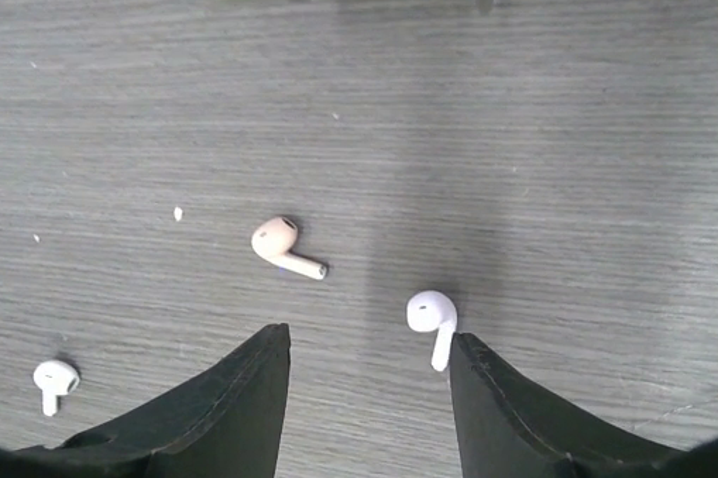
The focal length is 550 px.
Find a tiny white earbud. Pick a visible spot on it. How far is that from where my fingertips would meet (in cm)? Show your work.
Where the fingertips would meet: pixel (367, 346), depth ≈ 14.9 cm
Tiny white earbud: pixel (57, 378), depth ≈ 26.2 cm
Ahead = object depth - fingertip depth = 26.2 - 14.9 = 11.3 cm
Right of the fingertips ≈ -15.0 cm
Down from the fingertips ≈ 2.9 cm
Total distance = sqrt(ahead^2 + right^2 + down^2) = sqrt(11.3^2 + (-15.0)^2 + 2.9^2) = 19.0 cm
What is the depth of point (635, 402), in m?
0.198
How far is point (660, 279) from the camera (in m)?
0.189
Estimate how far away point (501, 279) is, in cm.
20.4
